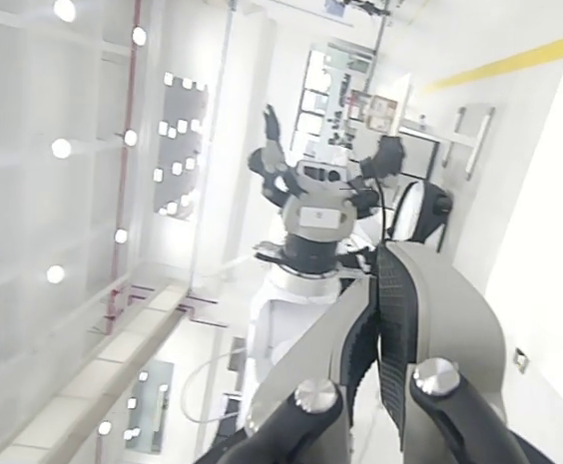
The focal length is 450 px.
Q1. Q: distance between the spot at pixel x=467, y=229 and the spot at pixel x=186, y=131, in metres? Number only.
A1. 6.07

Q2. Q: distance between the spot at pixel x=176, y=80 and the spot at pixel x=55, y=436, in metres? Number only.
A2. 5.44

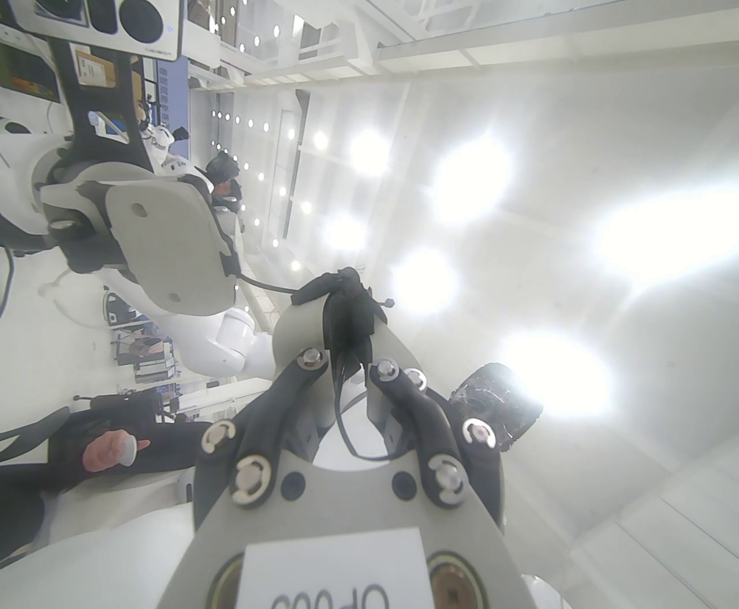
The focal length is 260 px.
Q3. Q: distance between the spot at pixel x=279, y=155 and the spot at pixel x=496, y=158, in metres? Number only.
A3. 4.50

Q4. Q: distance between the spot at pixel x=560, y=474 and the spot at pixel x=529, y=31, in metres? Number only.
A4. 6.20

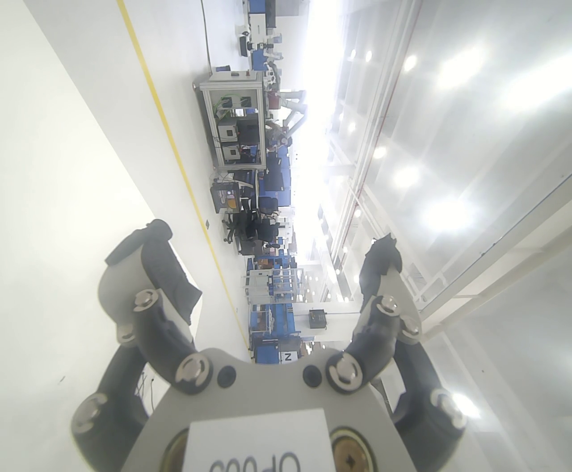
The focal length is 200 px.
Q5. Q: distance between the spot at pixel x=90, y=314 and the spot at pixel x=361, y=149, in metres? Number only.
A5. 6.86

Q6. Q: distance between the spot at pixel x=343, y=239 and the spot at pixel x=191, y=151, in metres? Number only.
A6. 6.33

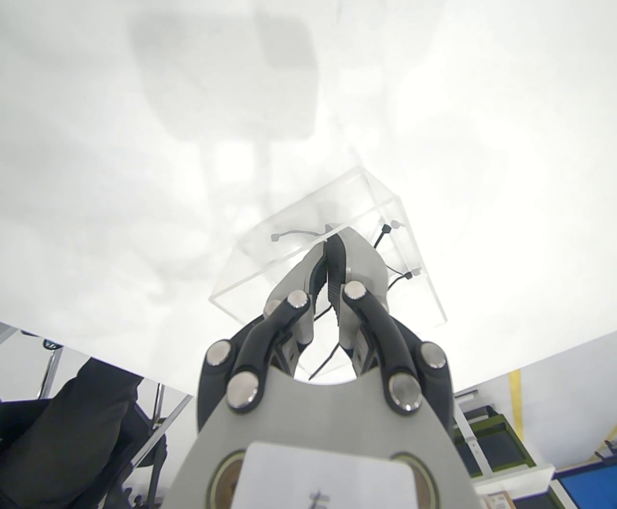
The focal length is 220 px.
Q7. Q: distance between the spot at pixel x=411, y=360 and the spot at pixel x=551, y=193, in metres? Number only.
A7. 0.15

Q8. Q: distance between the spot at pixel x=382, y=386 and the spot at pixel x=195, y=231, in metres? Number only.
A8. 0.12

